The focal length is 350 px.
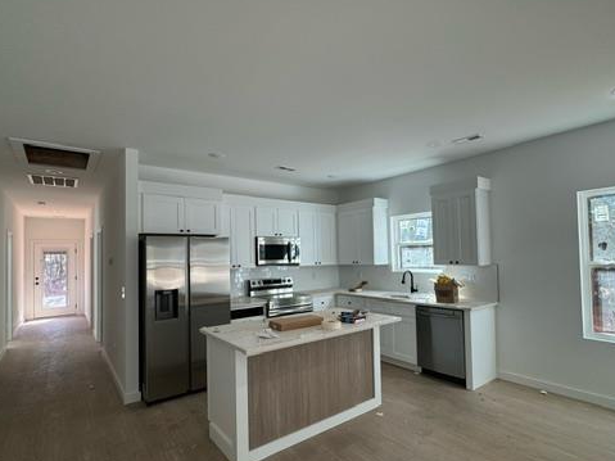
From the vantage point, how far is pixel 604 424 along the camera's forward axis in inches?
116

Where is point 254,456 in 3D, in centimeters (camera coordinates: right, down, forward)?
(-40, 173, 260)

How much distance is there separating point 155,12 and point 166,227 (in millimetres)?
2870

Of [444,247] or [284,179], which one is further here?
[284,179]

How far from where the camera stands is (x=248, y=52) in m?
2.20

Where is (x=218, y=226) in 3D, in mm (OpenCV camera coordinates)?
(-1189, -41, 4800)

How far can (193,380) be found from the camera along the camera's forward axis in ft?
13.1

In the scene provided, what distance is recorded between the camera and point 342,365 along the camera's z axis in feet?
10.6

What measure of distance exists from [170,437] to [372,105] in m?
3.36

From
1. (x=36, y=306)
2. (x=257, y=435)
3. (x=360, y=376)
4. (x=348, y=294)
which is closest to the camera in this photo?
(x=257, y=435)

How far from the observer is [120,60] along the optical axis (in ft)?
7.48

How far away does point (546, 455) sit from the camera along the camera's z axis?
99.5 inches

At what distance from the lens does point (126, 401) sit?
381 centimetres

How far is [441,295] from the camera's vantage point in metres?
4.31

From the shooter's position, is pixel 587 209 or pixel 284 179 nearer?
pixel 587 209

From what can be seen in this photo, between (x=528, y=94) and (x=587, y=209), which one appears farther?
(x=587, y=209)

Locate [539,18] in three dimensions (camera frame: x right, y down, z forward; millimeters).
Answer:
(1242, -1124, 1880)

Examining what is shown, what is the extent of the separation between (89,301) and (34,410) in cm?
547

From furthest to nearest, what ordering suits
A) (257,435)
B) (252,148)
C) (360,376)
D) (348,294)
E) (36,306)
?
(36,306) → (348,294) → (252,148) → (360,376) → (257,435)

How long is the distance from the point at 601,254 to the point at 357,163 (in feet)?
9.59

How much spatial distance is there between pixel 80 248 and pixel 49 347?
4434mm

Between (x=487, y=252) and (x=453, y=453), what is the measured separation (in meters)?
2.44

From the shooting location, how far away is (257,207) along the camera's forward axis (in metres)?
5.34
